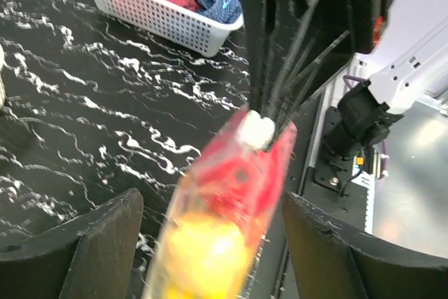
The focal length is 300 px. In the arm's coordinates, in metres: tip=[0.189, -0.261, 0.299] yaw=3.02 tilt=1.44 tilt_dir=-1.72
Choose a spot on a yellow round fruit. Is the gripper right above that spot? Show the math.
Yellow round fruit: pixel (205, 253)
Spot straight below the gripper: (187, 254)
Offset right in the picture: about 0.013 m
Offset up in the picture: about 0.000 m
Picture right, in the arm's axes = (cos(yaw), sin(yaw)) = (cos(3.02), sin(3.02)) = (-0.993, 0.121)
Picture up, in the arm's axes = (-sin(yaw), cos(yaw)) = (-0.121, -0.993)
Move = offset right * picture right + offset up * picture up = 0.013 * (-0.993, 0.121) + 0.000 * (-0.121, -0.993) = (-0.013, 0.002) m
Target = tip + move = (0.189, -0.261) + (-0.013, 0.002) = (0.176, -0.259) m
Length of the move = sqrt((-0.013)^2 + 0.002^2) = 0.013 m
Lined up (within 0.02 m)? 0.013 < 0.02, so yes
